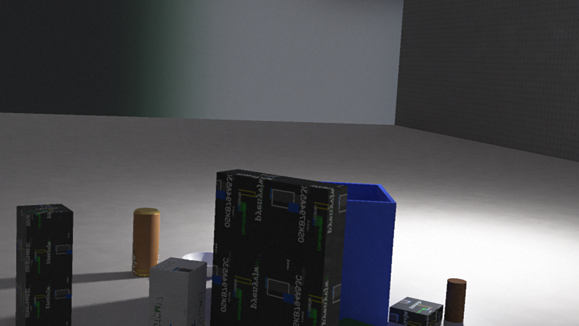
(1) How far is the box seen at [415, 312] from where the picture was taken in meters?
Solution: The box seen at [415, 312] sits about 1.29 m away.
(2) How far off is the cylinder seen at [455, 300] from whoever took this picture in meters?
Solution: I'd estimate 1.33 m.
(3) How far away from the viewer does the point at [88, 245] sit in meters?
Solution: 1.73 m.
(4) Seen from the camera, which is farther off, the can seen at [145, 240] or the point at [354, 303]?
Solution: The can seen at [145, 240] sits farther back.
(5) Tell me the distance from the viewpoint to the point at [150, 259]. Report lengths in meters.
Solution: It's roughly 1.50 m from the lens.
